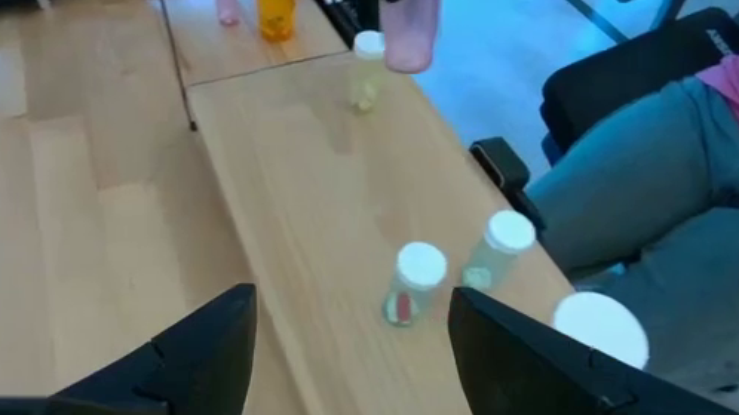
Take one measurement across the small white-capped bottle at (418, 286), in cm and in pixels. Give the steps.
Physical size ≈ 2.2 cm
Opposite edges: (393, 279), (435, 291)
Size in the image = √((435 − 393)² + (291 − 279)²) = 44 px
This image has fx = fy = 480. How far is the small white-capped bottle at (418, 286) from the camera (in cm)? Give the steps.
Distance = focal length × physical size / size in the image = 480 × 2.2 / 44 = 24.0 cm
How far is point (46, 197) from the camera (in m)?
0.398
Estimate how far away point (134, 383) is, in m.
0.063
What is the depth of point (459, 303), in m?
0.101
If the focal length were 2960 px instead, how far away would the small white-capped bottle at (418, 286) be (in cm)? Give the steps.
Distance = focal length × physical size / size in the image = 2960 × 2.2 / 44 = 148.0 cm
